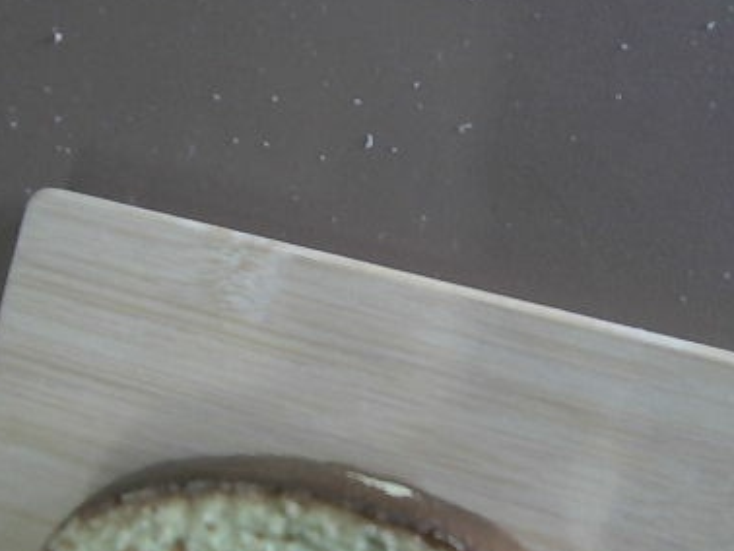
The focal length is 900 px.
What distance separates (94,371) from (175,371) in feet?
0.059

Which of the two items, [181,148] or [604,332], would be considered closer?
[604,332]

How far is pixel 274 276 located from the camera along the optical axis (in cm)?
18.3

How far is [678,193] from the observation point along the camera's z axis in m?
0.180

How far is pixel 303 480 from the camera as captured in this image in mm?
164

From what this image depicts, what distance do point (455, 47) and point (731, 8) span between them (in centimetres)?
5.7

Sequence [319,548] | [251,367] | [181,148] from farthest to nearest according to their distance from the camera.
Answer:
[181,148]
[251,367]
[319,548]

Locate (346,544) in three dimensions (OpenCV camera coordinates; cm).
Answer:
(-0.3, 4.6, 15.4)

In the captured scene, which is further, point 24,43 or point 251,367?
point 24,43

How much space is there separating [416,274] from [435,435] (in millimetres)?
36

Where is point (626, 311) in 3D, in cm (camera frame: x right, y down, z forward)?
(5.3, 0.7, 18.2)

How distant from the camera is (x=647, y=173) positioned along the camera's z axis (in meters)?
0.182

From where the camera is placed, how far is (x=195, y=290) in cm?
18.6

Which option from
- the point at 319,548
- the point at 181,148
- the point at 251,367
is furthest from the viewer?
the point at 181,148

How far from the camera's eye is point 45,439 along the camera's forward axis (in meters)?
0.192

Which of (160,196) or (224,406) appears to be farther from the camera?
(160,196)

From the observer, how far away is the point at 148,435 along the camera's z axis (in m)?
0.187

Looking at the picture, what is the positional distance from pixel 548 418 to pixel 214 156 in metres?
0.094

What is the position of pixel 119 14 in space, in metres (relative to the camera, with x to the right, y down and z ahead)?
(-0.057, -0.060, 0.211)

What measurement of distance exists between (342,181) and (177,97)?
0.143 ft

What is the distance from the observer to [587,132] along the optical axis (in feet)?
0.606

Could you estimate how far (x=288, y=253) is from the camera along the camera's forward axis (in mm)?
182

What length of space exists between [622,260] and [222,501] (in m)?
0.091
